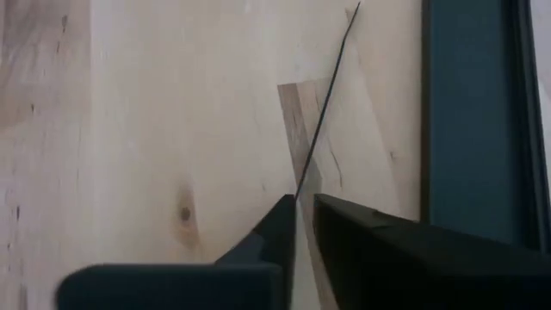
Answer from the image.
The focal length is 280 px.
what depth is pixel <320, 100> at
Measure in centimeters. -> 13.7
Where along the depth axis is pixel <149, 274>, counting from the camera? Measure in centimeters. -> 3.5
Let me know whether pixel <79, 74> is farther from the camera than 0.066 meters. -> Yep.
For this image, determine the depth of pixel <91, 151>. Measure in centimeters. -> 12.9
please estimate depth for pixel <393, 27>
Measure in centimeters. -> 14.7
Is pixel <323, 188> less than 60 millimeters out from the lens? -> Nope.
